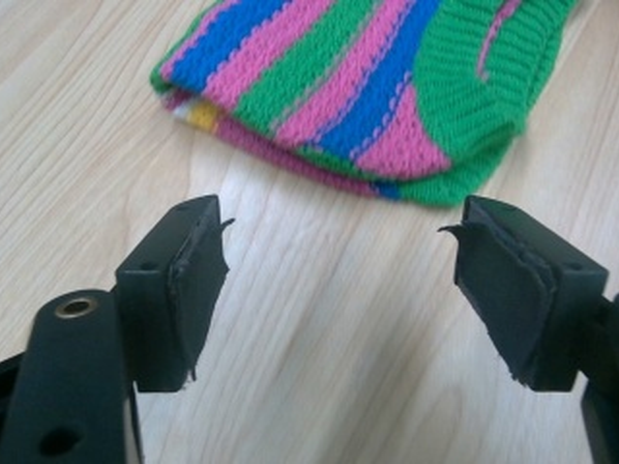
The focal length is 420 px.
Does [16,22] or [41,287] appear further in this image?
[16,22]

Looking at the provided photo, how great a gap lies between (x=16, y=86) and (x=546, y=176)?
0.761 ft

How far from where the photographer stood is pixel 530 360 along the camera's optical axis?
0.252ft

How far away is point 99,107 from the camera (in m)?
0.185

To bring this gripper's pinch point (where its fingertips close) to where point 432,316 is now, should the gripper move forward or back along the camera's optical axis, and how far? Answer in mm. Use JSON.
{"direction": "forward", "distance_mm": 22}

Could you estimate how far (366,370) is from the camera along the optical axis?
12.9cm

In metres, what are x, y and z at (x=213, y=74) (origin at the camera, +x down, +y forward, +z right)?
(-0.064, 0.169, -0.039)

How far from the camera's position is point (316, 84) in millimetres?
163

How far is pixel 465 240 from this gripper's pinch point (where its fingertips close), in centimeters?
2.9

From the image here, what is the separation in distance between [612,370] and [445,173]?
3.72 inches

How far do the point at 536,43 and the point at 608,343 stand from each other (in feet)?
0.460

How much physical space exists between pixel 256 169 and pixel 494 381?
4.31 inches

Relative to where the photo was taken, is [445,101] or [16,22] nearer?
[445,101]

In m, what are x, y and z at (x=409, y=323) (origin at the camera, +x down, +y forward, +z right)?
(0.029, 0.133, 0.032)

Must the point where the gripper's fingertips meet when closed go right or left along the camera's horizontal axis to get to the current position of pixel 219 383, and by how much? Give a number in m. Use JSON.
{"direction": "left", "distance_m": 0.039}

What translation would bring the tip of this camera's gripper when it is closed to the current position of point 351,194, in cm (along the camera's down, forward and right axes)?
(-1.6, 4.3, 0.5)

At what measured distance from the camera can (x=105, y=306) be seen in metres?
0.071

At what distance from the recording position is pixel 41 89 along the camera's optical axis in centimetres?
19.3

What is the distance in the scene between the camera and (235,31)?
17.7cm

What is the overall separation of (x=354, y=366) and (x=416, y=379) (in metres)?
0.019

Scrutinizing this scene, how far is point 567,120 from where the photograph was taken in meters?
0.156

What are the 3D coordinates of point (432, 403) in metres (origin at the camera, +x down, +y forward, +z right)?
(0.050, 0.123, 0.036)

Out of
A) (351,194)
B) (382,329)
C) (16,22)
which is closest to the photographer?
(382,329)

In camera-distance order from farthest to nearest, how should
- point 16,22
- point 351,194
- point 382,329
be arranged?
point 16,22, point 351,194, point 382,329

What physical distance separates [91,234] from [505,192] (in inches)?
6.02

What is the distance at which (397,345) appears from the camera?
0.131m
